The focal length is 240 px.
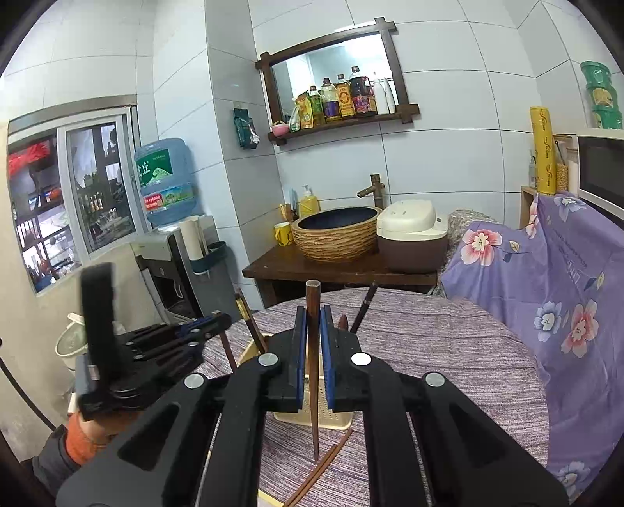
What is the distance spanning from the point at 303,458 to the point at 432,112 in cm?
124.3

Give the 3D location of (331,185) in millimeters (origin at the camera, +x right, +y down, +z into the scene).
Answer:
(98, -339, 1199)

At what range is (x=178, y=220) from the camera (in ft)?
3.149

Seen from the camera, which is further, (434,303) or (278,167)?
(278,167)

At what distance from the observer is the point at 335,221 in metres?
1.115

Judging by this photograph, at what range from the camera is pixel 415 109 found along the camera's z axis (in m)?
0.850

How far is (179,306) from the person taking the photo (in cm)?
106.1

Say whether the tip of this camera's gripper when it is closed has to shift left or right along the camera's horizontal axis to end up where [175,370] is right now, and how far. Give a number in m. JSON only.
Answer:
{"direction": "left", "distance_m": 0.098}

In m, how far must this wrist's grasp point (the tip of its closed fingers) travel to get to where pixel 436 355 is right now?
0.393

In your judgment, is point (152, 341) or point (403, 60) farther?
point (403, 60)

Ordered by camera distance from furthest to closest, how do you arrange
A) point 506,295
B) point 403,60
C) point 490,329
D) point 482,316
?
point 403,60
point 506,295
point 482,316
point 490,329

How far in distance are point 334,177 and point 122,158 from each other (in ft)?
3.752

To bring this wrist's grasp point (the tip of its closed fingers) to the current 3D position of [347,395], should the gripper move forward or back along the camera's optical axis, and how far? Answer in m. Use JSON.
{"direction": "back", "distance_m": 0.066}

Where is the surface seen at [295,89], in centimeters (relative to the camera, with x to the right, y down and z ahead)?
(-9.3, -85.9, 105.7)

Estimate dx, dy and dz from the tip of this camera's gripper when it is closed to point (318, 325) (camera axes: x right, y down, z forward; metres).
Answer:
(0.002, 0.001, -0.012)

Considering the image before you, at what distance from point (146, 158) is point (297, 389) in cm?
109.8

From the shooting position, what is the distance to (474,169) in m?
0.872

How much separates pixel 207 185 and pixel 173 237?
30.1 cm

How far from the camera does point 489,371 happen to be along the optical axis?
0.304 m

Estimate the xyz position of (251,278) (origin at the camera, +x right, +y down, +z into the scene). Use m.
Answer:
(-0.291, 0.127, 1.117)

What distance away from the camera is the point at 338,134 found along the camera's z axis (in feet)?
3.535

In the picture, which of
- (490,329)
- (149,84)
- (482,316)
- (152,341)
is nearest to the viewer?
(152,341)

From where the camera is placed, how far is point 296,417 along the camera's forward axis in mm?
318

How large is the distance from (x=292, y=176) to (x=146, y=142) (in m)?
0.873

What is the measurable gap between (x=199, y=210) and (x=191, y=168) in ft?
0.706

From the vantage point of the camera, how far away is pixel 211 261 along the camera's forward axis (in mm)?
953
